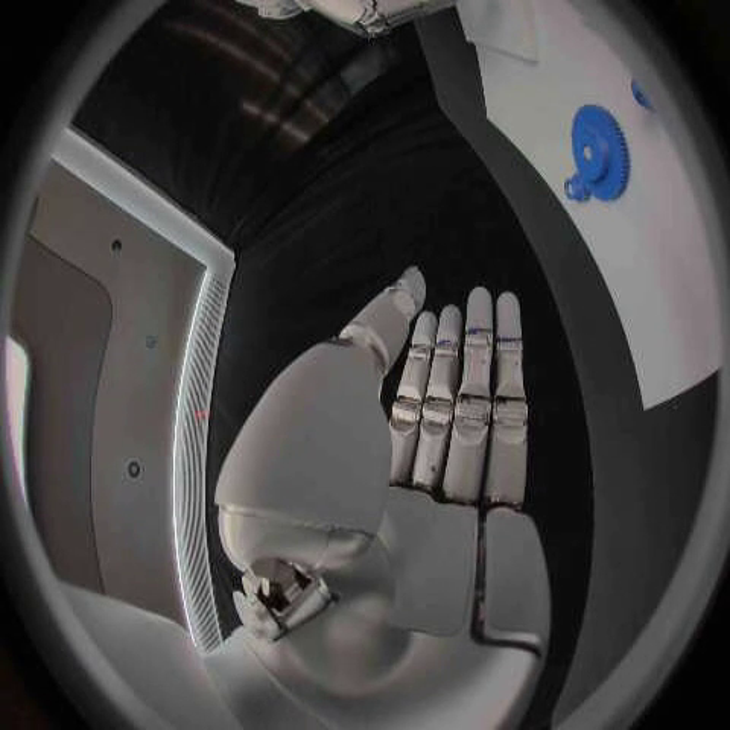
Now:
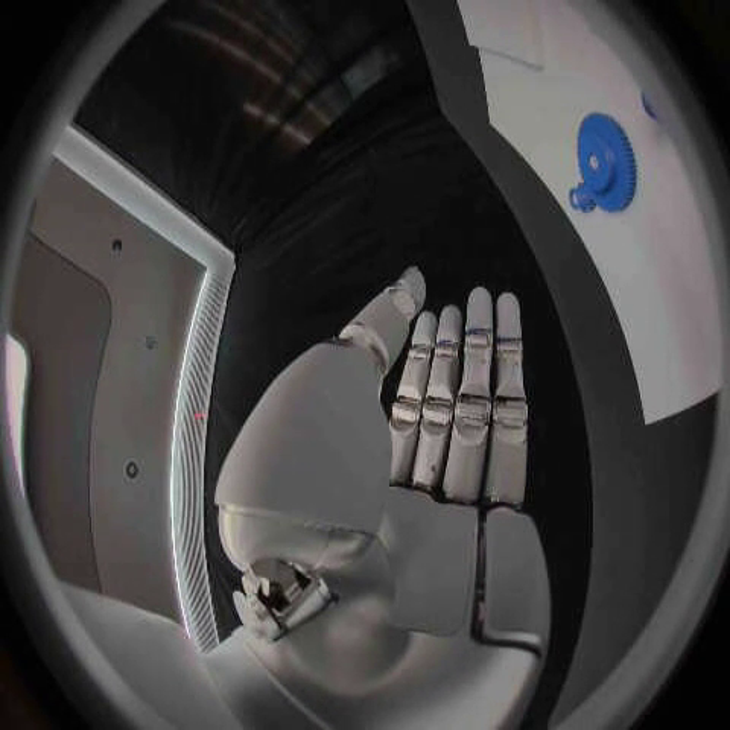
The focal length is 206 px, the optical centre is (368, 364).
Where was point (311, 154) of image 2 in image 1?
[309, 152]
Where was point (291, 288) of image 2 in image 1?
[290, 286]
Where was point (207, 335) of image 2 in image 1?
[207, 335]
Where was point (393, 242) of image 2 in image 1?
[392, 240]
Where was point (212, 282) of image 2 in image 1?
[212, 281]
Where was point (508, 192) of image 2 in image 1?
[507, 188]
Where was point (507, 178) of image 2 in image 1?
[505, 174]
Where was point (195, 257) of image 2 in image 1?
[195, 257]
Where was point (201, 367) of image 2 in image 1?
[201, 366]
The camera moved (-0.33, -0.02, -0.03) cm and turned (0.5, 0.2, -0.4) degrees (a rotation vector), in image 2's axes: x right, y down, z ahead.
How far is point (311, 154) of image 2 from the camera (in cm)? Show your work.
Same point in image 1: (309, 152)
Lens distortion: too large to triangulate
Depth: about 83.6 cm
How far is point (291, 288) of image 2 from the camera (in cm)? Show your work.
Same point in image 1: (290, 286)
Lens distortion: too large to triangulate
Depth: about 91.1 cm
